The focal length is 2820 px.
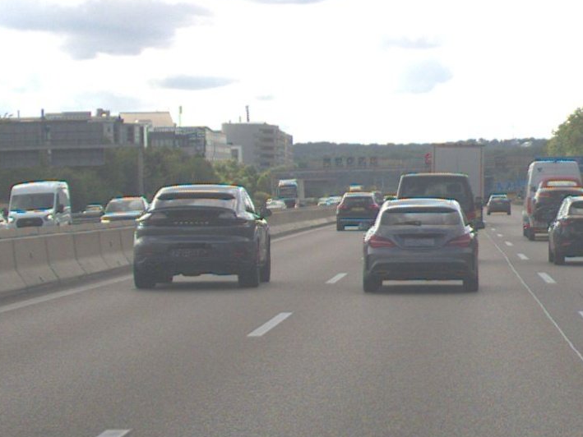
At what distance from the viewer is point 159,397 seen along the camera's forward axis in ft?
68.2

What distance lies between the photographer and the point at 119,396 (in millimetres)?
20704

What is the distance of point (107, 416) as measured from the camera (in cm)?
1894

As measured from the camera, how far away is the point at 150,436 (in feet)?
57.0
